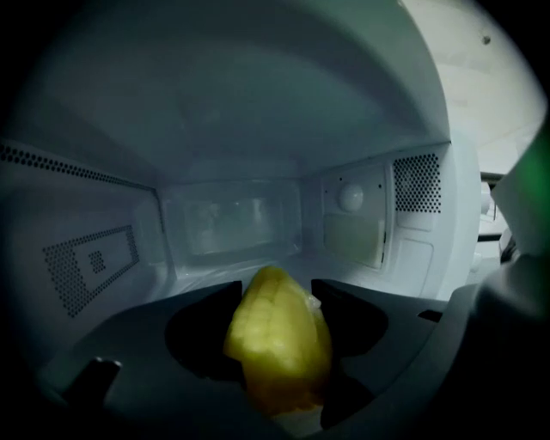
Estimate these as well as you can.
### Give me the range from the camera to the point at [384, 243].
roughly 5.0 in

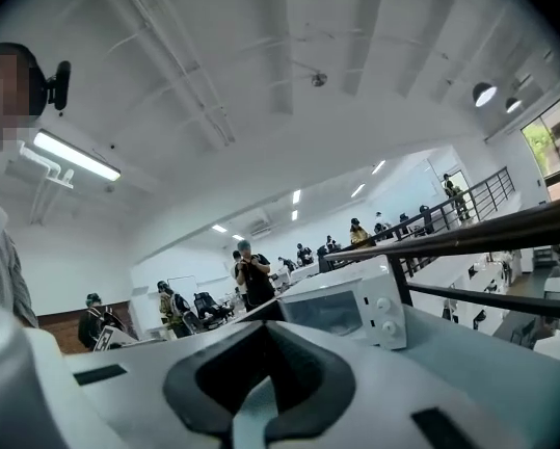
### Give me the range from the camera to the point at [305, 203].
roughly 207.9 in

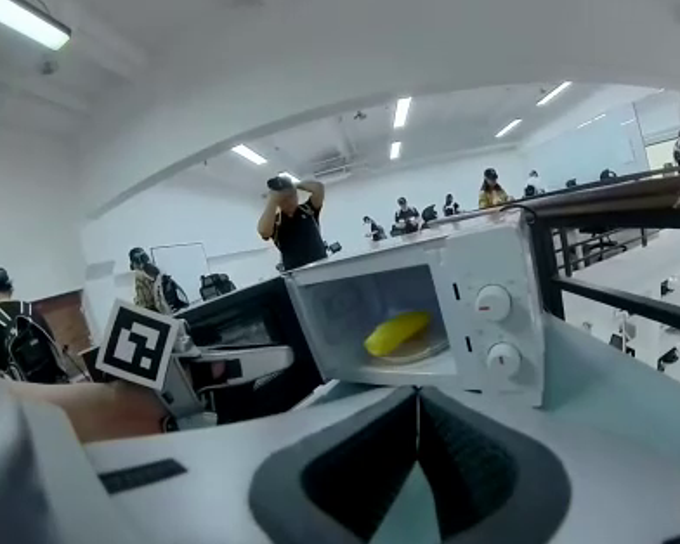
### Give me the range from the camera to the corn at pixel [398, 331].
roughly 19.1 in

